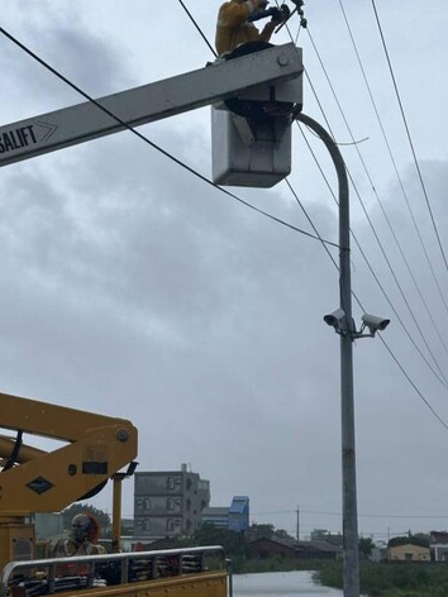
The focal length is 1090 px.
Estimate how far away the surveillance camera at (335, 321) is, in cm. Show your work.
Endpoints: (324, 322), (344, 312)
Actual size ~ 30.3 cm
Apparent size = sqrt((344 - 324)**2 + (322 - 312)**2) = 22 px
Depth = focal length * actual size / apparent size = 1090 * 30.3 / 22 = 1501.2 cm
